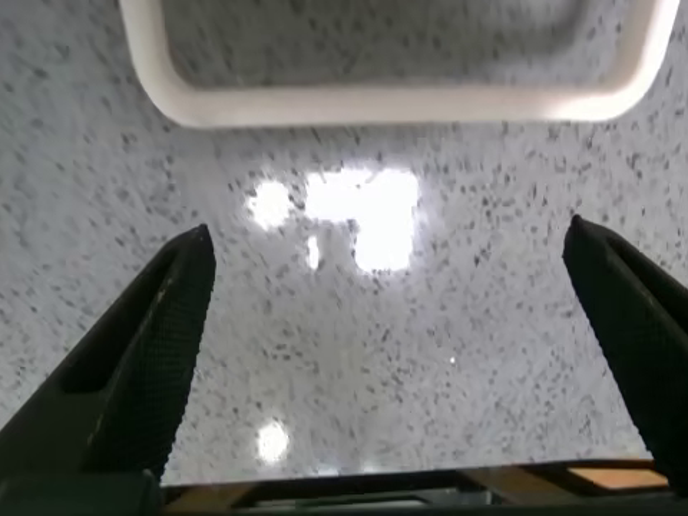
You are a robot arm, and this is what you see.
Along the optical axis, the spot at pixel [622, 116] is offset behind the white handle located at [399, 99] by 51 millimetres.
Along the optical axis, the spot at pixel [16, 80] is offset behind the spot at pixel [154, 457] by 78 millimetres.
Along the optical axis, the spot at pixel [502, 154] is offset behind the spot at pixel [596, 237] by 82 millimetres.
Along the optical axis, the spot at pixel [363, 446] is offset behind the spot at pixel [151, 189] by 74 millimetres.
